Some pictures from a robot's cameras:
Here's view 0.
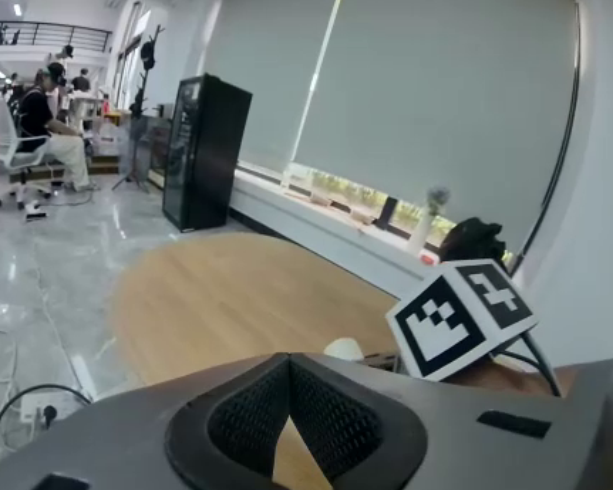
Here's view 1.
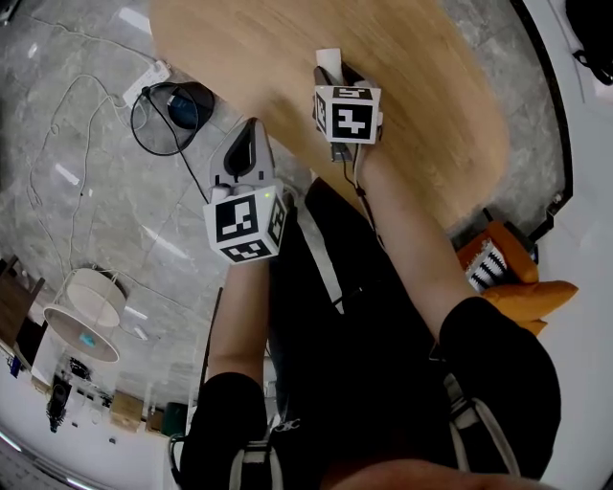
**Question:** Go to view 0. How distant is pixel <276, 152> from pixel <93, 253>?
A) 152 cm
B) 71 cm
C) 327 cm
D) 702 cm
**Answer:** A

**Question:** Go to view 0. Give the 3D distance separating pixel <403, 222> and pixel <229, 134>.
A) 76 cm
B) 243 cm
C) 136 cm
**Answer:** C

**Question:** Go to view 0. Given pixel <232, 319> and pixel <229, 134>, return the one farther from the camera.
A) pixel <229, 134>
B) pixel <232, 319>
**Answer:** A

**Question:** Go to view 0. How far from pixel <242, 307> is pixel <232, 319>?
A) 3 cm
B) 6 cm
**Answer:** A

